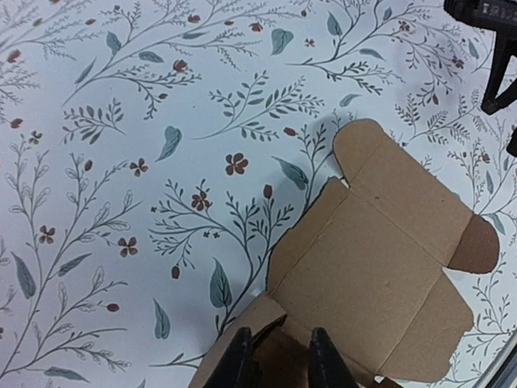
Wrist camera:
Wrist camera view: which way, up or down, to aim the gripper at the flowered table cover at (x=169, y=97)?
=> Up
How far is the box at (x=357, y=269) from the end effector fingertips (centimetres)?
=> 13.4 centimetres
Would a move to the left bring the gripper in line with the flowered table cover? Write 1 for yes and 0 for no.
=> 1
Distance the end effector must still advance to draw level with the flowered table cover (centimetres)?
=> 16.7 centimetres
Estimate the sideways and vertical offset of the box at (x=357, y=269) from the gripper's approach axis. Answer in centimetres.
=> 5.3 centimetres right, then 6.2 centimetres down
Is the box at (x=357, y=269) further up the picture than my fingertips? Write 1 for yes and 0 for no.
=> 1
